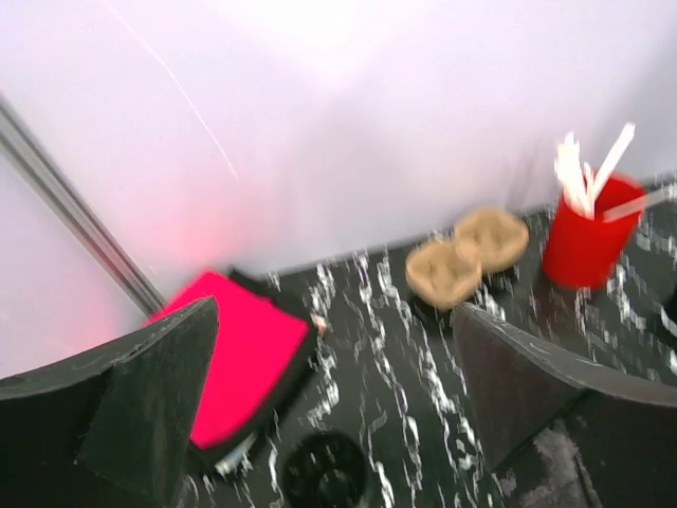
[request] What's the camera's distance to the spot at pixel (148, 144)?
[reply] Around 21.7 inches.
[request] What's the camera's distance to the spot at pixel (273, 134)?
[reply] Around 22.8 inches.
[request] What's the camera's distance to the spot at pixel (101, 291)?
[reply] Around 24.7 inches.
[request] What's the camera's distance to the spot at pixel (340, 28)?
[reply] Around 19.5 inches.
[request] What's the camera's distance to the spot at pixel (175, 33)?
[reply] Around 18.3 inches.
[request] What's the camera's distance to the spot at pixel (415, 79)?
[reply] Around 22.1 inches.
